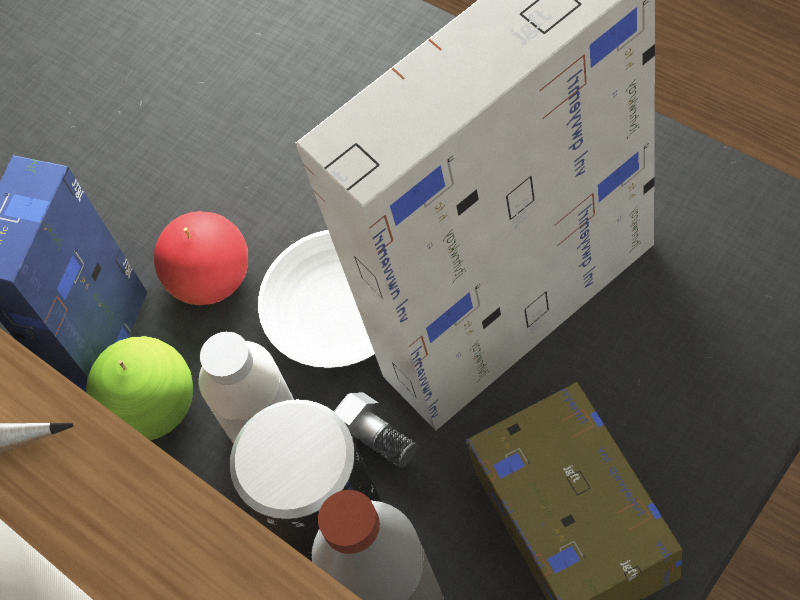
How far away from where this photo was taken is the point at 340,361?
989 millimetres

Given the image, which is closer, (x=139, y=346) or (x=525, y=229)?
(x=525, y=229)

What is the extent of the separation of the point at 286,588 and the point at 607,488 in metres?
0.306

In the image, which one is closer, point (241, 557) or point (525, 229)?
point (241, 557)

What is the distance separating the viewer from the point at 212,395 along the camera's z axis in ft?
3.005

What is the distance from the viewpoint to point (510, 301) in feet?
3.002

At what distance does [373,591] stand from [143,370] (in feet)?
0.826

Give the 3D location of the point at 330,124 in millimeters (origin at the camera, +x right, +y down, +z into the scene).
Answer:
(-35, -89, 750)

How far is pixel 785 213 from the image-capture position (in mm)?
1009

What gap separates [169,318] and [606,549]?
0.361 meters

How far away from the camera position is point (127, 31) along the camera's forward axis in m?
1.171

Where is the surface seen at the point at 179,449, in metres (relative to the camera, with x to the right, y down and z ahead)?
(-0.148, 0.100, 0.994)

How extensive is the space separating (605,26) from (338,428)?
10.86 inches

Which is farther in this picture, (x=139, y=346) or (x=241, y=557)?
(x=139, y=346)

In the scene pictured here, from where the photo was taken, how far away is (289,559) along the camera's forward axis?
2.056 ft

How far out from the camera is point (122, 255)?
100.5 cm

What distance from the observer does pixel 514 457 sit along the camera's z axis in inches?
35.17
